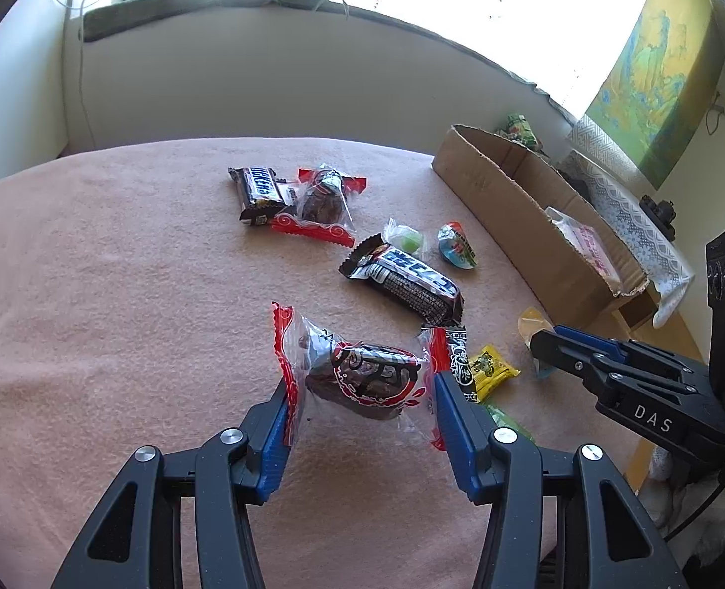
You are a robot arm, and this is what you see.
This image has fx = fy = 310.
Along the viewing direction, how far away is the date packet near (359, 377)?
10.4 cm
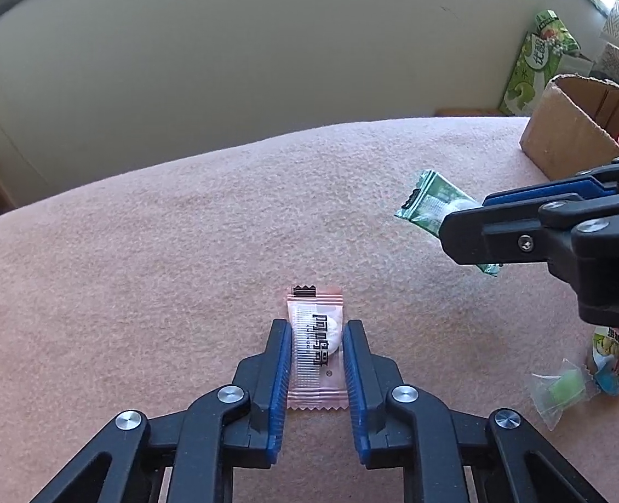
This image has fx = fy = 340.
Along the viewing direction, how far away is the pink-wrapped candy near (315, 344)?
12.1 cm
